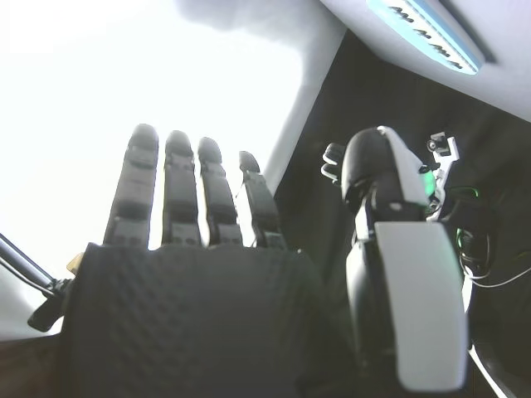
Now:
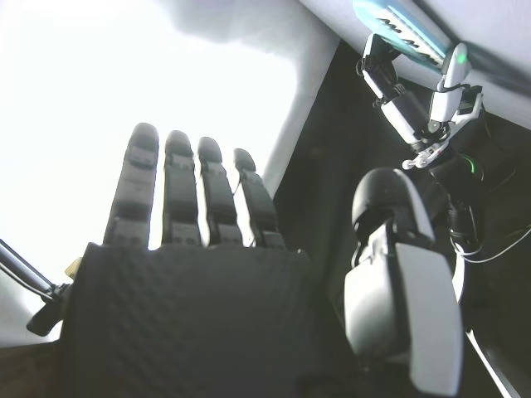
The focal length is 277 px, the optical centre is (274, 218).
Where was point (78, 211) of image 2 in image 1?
[79, 204]
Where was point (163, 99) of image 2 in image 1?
[165, 89]
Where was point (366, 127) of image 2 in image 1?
[371, 120]
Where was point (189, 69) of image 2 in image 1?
[193, 58]
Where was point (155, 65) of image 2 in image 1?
[158, 54]
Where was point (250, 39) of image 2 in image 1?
[256, 27]
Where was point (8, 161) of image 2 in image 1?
[7, 153]
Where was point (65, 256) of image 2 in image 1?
[68, 251]
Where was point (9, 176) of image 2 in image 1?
[8, 168]
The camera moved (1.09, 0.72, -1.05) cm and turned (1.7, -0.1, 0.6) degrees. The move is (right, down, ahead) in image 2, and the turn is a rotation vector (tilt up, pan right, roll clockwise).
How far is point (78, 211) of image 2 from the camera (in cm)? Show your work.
In image 1: (79, 204)
Lens distortion: small
Corrected for the turn = (79, 204) rotated by (-1.7, 0.1, -0.6) degrees = (80, 214)
Parallax in y = 214 − 211 = 3 px, too small to triangulate
Depth ≈ 55.4 cm
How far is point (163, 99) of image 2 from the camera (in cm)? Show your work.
In image 1: (165, 89)
Lens distortion: small
Corrected for the turn = (165, 89) rotated by (-1.7, 0.1, -0.6) degrees = (166, 100)
Parallax in x = 166 − 163 = 3 px, too small to triangulate
Depth ≈ 57.4 cm
